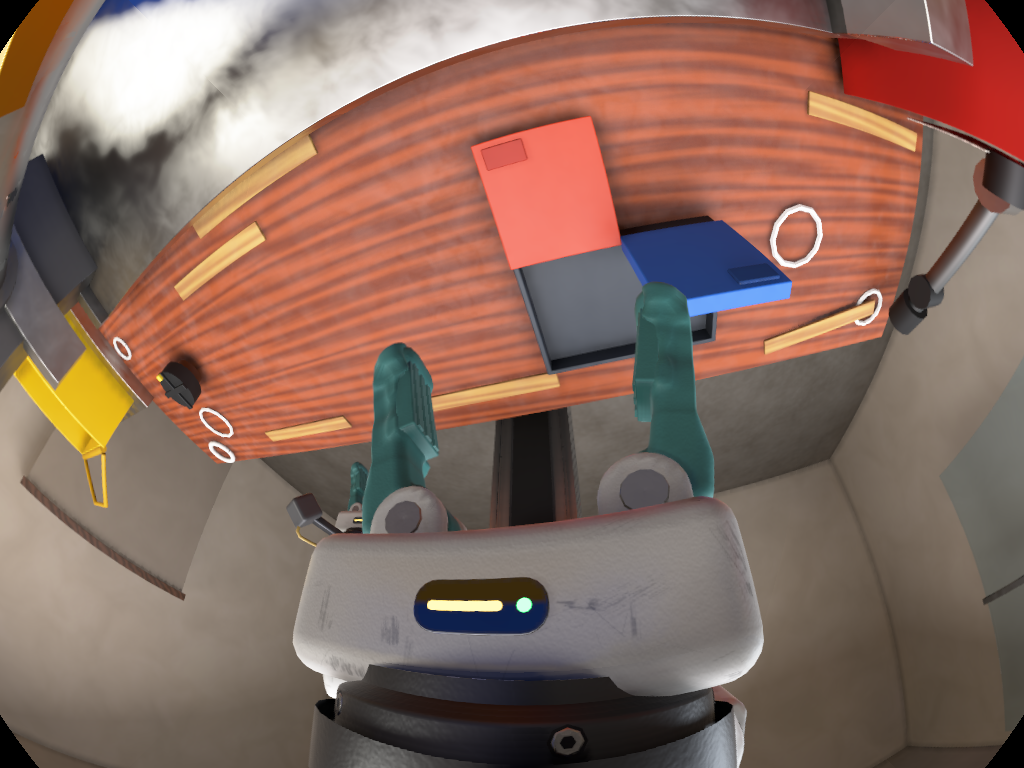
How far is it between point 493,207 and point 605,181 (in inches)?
5.23

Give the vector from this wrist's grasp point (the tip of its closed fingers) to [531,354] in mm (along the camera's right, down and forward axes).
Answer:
(27, -32, 477)

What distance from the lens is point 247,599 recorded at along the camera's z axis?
1783 mm

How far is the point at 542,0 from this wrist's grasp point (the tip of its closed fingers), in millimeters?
349

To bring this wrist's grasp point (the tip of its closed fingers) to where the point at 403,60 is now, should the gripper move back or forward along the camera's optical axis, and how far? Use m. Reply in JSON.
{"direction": "forward", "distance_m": 0.126}

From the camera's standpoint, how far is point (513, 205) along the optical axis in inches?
15.34

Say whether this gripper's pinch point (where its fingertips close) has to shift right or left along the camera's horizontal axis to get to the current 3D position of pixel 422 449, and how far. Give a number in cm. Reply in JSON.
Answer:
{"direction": "left", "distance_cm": 3.0}

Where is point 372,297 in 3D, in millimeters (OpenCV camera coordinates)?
(-213, -132, 524)

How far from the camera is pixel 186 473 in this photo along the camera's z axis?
1406 mm

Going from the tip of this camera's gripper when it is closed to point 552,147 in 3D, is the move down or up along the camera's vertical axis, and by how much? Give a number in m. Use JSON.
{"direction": "up", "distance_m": 0.246}

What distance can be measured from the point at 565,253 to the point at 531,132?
0.150m

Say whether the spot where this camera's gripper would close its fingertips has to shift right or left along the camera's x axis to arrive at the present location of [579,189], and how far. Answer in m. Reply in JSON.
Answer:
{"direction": "right", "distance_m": 0.072}

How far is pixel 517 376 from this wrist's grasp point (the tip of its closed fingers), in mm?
511

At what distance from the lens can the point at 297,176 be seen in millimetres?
383

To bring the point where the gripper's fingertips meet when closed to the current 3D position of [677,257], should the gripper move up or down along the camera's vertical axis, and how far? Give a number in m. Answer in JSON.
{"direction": "up", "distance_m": 0.115}

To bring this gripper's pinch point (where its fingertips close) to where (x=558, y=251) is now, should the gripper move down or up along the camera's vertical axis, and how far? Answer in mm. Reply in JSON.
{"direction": "up", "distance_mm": 142}

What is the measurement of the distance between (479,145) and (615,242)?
0.195 meters

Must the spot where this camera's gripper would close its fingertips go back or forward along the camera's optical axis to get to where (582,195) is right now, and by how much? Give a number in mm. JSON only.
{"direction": "forward", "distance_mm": 254}

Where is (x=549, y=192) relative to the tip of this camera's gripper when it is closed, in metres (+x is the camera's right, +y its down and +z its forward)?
(0.038, -0.202, 0.256)

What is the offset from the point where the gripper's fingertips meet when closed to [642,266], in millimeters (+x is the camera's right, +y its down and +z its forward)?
(128, -103, 221)
